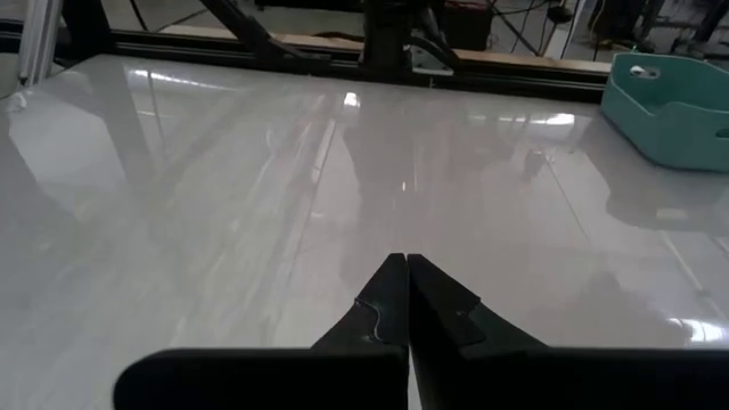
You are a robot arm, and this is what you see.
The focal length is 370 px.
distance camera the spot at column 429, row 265 95mm.
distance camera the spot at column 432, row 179 297mm.
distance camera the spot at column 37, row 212 238mm.
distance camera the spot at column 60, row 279 199mm.
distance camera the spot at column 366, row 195 275mm.
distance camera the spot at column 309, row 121 360mm.
